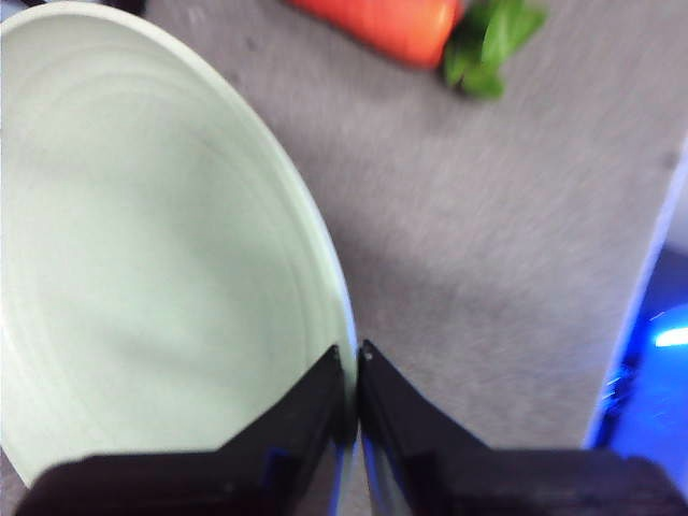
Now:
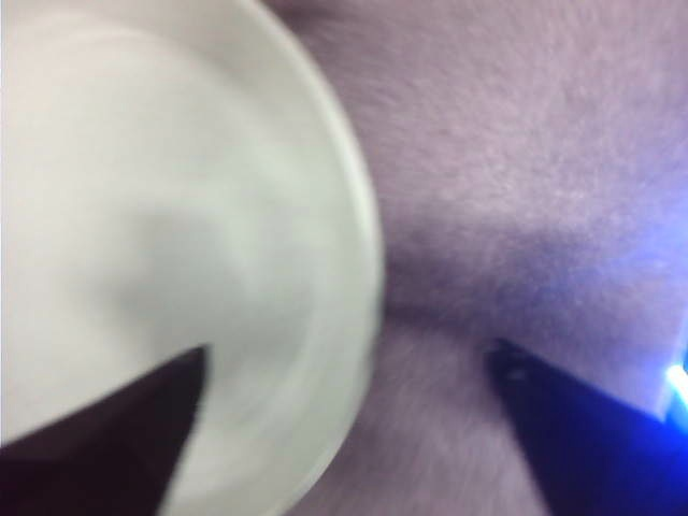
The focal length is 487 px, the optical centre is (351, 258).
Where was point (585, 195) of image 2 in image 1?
[572, 249]
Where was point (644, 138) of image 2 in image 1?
[605, 226]
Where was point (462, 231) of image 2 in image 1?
[503, 258]
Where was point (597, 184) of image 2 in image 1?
[579, 245]
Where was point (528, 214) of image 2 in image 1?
[541, 255]
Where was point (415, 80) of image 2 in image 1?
[490, 174]
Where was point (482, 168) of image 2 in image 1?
[519, 226]
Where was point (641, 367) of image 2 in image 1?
[592, 347]
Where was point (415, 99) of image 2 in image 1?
[488, 184]
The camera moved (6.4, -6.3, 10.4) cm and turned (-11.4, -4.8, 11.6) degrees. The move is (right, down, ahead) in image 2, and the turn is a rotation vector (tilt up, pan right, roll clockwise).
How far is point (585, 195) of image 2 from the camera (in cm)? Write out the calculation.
Same point in image 1: (572, 249)
Lens distortion: small
Corrected for the turn = (572, 249) rotated by (11.4, 4.8, -11.6) degrees = (615, 96)
Shift in y = 96 - 195 = -99 px
Pixels from centre = 96 - 258 = -162 px
Depth = (focal length * move down - pixels from centre * move ahead) / shift = (487 * (-6.3) - (-162) * 10.4) / (-99) = (-3068.1 - (-1684.8)) / (-99) = -1383.3 / (-99) = 14.0 cm
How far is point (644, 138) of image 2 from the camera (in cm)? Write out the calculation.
Same point in image 1: (605, 226)
Lens distortion: small
Corrected for the turn = (605, 226) rotated by (11.4, 4.8, -11.6) degrees = (649, 62)
Shift in y = 62 - 138 = -76 px
Pixels from centre = 62 - 258 = -196 px
Depth = (focal length * move down - pixels from centre * move ahead) / shift = (487 * (-6.3) - (-196) * 10.4) / (-76) = (-3068.1 - (-2038.4)) / (-76) = -1029.7 / (-76) = 13.5 cm
